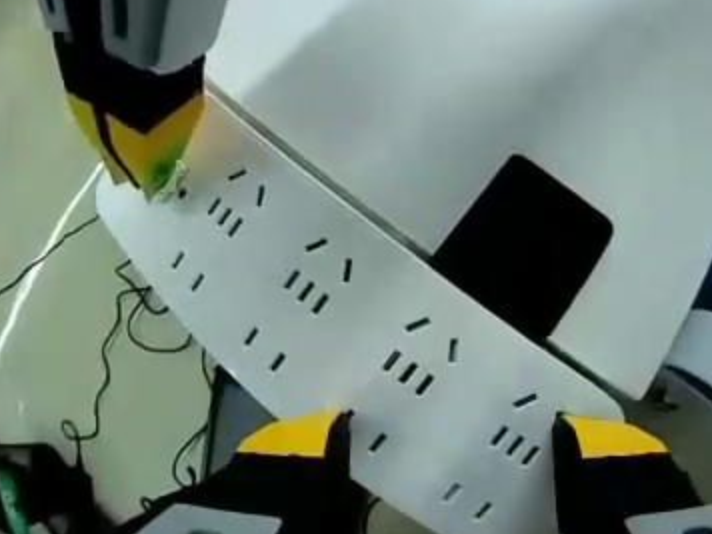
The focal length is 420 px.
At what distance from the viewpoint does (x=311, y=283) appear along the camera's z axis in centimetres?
13.9

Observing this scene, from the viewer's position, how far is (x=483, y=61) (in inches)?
6.23

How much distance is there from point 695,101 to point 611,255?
9.9 centimetres

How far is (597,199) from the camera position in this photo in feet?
0.46

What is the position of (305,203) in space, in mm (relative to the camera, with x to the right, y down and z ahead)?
(-18, -21, 143)

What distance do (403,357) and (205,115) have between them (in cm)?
12.2

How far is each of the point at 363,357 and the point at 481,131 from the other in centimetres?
9.6

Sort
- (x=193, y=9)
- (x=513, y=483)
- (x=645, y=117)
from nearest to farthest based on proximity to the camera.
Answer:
(x=193, y=9), (x=513, y=483), (x=645, y=117)

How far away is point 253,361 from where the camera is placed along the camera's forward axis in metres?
0.14

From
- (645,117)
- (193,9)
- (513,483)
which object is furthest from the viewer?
(645,117)

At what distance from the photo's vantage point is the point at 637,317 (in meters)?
0.13

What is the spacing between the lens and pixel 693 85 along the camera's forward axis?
0.14 metres

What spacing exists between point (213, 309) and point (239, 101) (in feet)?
0.30

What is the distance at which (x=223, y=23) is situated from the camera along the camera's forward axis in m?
0.18

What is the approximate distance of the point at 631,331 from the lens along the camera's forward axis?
0.13 metres

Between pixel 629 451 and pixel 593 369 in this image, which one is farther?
pixel 593 369

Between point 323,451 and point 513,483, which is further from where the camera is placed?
point 513,483

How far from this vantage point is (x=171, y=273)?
15.1 cm

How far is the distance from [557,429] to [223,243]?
126 millimetres

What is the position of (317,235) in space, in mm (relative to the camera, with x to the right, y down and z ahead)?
(-13, -10, 140)

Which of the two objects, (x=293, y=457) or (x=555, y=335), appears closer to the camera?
(x=293, y=457)

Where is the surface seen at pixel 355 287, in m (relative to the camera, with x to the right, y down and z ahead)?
(0.000, 0.006, 0.136)

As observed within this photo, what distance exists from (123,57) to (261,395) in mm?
110
